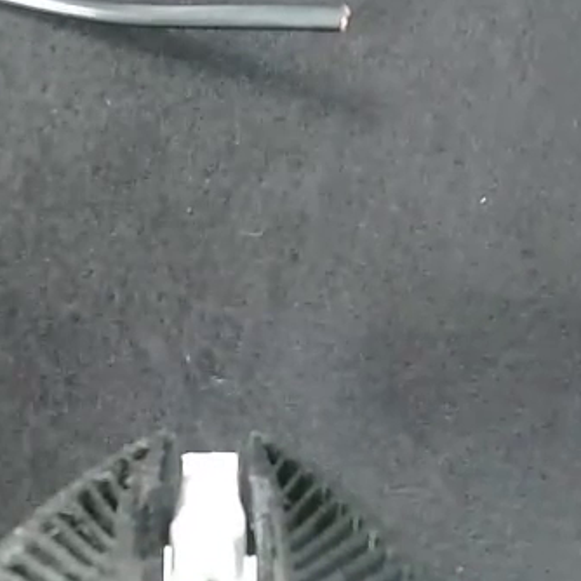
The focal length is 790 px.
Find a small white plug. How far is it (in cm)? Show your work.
Position in the image: (207, 541)
Edges: (167, 543), (247, 543)
Apparent size = 247 - 167 = 80 px
Physical size: about 1.2 cm
Distance from the camera = focal length * physical size / apparent size = 790 * 1.2 / 80 = 11.8 cm
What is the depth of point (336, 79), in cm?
17.4
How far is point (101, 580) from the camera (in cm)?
9.8
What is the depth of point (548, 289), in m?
0.177
